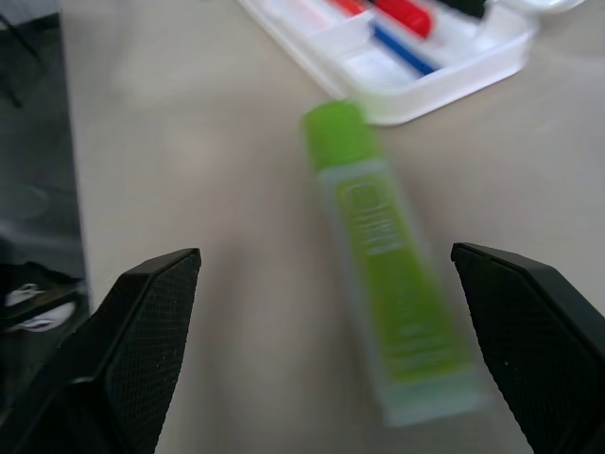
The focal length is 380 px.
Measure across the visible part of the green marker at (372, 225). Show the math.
Physical size ≈ 10.6 cm
Opposite edges: (332, 103), (437, 417)
Apparent size = √((437 − 332)² + (417 − 103)²) = 331 px
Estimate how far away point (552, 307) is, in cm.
6.3
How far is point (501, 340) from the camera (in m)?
0.078
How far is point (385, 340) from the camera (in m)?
0.097
